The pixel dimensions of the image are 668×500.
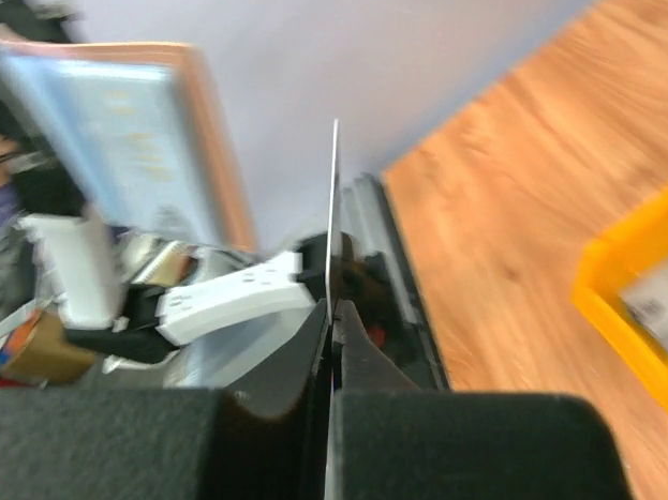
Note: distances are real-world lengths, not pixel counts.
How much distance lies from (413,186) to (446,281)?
0.21 metres

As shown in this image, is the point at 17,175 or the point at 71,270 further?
the point at 71,270

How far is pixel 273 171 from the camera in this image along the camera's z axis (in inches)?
32.84

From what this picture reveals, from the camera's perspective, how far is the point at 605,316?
38.1 cm

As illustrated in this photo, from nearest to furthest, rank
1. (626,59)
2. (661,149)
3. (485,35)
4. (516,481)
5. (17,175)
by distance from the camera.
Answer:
(516,481) < (17,175) < (661,149) < (626,59) < (485,35)

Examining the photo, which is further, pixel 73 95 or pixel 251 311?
pixel 251 311

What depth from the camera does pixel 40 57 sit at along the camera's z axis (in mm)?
204

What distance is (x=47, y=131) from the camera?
236mm

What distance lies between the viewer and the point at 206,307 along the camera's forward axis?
57.2 cm

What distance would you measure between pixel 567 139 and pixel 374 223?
312 mm

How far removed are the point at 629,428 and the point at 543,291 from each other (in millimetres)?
157

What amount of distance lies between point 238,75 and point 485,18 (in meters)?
0.39

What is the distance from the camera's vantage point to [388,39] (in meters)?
0.70

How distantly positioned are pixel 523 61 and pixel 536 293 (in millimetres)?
406

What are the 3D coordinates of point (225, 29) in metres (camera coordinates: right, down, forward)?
(-0.155, -0.319, 0.670)

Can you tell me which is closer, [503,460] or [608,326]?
[503,460]

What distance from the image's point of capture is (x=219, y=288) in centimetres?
58.3

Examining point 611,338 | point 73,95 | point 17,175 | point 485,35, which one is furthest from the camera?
point 485,35

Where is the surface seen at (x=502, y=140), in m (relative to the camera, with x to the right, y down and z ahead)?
(0.239, -0.155, 0.642)

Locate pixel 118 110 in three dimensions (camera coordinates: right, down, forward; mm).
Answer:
(-91, -59, 199)

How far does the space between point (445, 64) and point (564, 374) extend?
518mm

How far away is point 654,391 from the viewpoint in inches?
13.20

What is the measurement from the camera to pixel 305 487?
63mm
